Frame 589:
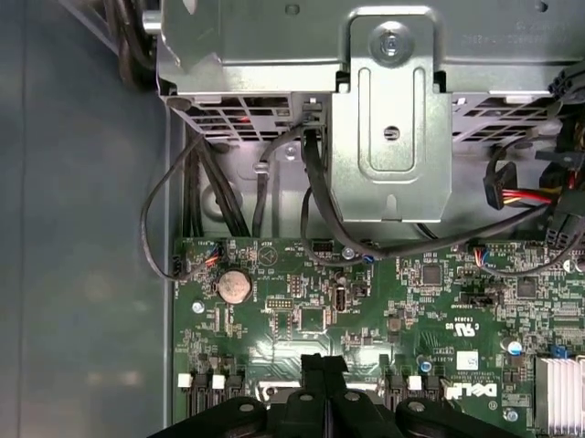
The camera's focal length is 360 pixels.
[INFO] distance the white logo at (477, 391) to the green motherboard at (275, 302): 13.7 centimetres
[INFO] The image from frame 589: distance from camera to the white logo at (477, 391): 22.2 centimetres
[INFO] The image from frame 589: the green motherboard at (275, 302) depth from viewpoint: 22.8 centimetres
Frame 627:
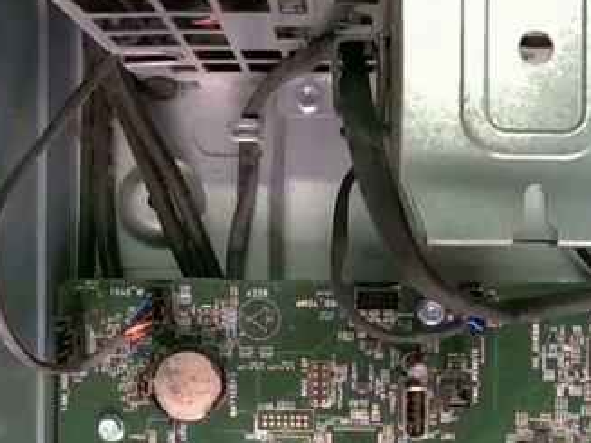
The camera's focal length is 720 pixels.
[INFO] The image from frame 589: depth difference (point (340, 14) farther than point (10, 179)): 3.8 centimetres
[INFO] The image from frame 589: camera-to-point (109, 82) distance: 16.1 centimetres
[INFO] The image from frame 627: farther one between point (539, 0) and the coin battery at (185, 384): The coin battery at (185, 384)
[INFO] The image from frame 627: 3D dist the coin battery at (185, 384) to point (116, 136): 8.2 centimetres
